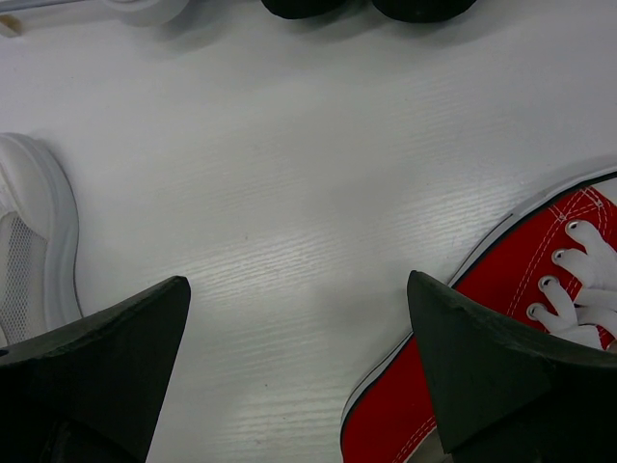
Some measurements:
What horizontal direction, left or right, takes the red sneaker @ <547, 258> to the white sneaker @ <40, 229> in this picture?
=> Left.
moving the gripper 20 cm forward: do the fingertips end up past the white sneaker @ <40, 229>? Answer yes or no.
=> Yes.
